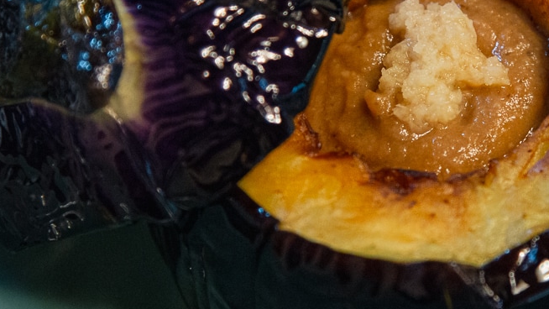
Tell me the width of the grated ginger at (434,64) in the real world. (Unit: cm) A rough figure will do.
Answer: 2
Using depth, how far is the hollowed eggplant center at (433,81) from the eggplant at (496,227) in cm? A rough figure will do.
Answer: 3
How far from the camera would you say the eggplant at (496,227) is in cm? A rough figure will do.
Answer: 18
